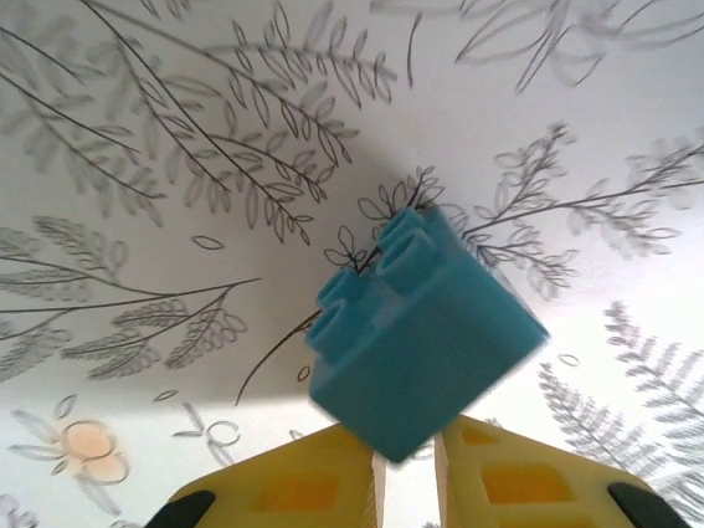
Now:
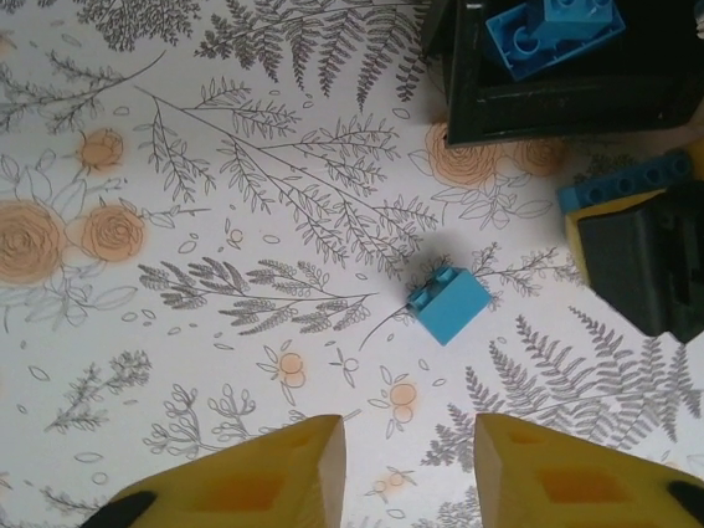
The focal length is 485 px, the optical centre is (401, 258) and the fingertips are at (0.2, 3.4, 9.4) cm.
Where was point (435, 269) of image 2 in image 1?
[396, 213]
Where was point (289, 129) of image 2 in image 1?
out of view
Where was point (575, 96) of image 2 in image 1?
out of view
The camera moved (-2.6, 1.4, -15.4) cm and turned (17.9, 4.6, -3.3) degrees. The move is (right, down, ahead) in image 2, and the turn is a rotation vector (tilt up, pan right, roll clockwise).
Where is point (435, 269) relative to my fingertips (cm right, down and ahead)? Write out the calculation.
Same point in image 1: (396, 213)
Lens distortion: small
Corrected for the turn = (396, 213) rotated by (-17.9, -4.6, 3.3) degrees = (354, 365)
Shift in y = 365 - 269 = 96 px
Pixels from centre = 365 - 258 = 107 px
Depth = (focal length × move down - pixels from centre × move ahead) / shift = (485 × 1.4 - 107 × (-15.4)) / 96 = (679 - (-1647.8)) / 96 = 2326.8 / 96 = 24.2 cm
Right of the camera = (x - centre x) × depth / focal length = (435 - 401) × 24.2 / 485 = 1.7 cm
Down from the camera = (y - centre y) × depth / focal length = (269 - 258) × 24.2 / 485 = 0.5 cm
Offset = (right, down, depth) - fingertips = (1.7, 0.5, 24.2) - (0.2, 3.4, 9.4) = (1.5, -2.9, 14.8) cm
If I closed now, would that point be between the fingertips? no
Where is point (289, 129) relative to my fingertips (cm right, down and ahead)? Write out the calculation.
Same point in image 1: out of view, so can't triangulate
Depth ≈ 23.7 cm
Right of the camera = (x - centre x) × depth / focal length = (289 - 401) × 23.7 / 485 = -5.5 cm
Down from the camera = (y - centre y) × depth / focal length = (129 - 258) × 23.7 / 485 = -6.3 cm
Offset = (right, down, depth) - fingertips = (-5.5, -6.3, 23.7) - (0.2, 3.4, 9.4) = (-5.7, -9.7, 14.3) cm
If I closed now, would that point be between the fingertips? no
